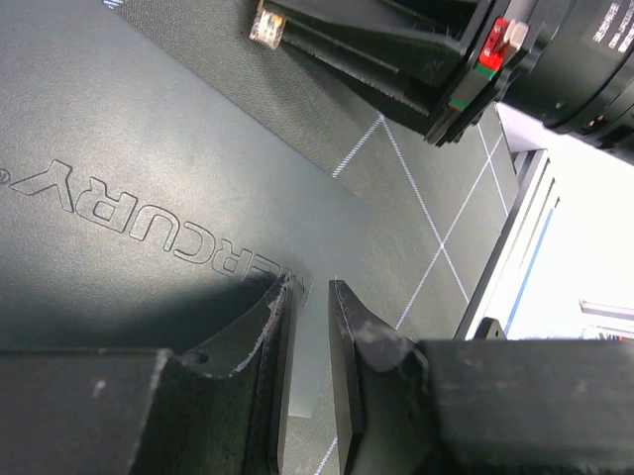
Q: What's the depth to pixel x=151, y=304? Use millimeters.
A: 142mm
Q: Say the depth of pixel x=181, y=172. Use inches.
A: 5.8in
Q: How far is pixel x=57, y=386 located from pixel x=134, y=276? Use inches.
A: 4.5in
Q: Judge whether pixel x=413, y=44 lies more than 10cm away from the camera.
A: yep
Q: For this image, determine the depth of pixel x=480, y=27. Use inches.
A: 5.3in
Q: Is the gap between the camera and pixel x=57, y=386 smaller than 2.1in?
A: yep
